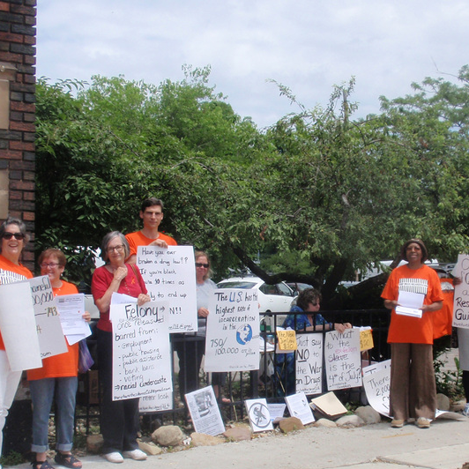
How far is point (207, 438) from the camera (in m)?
6.590
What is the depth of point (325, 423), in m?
7.410
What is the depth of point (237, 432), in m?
6.805
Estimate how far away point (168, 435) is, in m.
6.426
